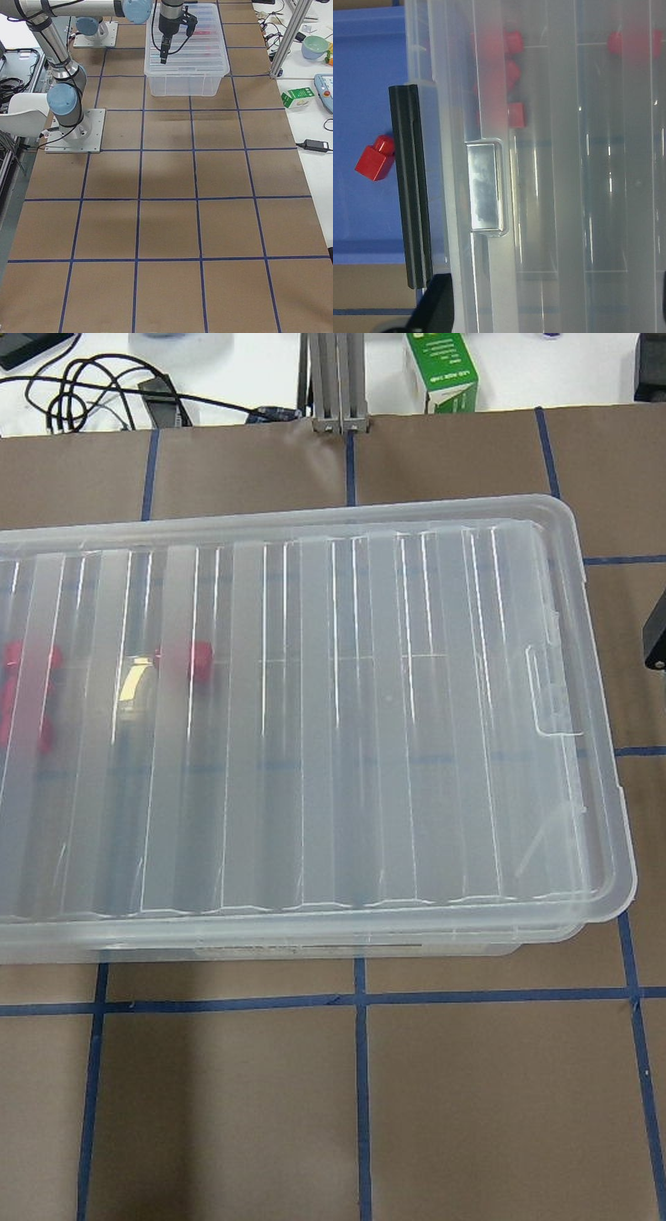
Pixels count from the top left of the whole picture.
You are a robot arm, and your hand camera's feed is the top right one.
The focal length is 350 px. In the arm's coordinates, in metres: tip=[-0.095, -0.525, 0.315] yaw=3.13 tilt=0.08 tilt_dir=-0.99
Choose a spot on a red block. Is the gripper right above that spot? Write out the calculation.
Red block: pixel (375, 157)
Spot straight below the gripper: (550, 185)
Error right in the picture: about -0.228 m
Error up in the picture: about 0.044 m
Picture right, in the arm's axes = (cos(yaw), sin(yaw)) = (cos(3.13), sin(3.13)) = (-1.000, 0.012)
Picture up, in the arm's axes = (-sin(yaw), cos(yaw)) = (-0.012, -1.000)
Move = error right * picture right + error up * picture up = -0.228 * (-1.000, 0.012) + 0.044 * (-0.012, -1.000) = (0.227, -0.047) m
Target = tip + move = (-0.095, -0.525) + (0.227, -0.047) = (0.132, -0.572) m
Length of the move = sqrt(0.227^2 + (-0.047)^2) = 0.232 m
Lined up (within 0.02 m)? 0.232 >= 0.02, so no
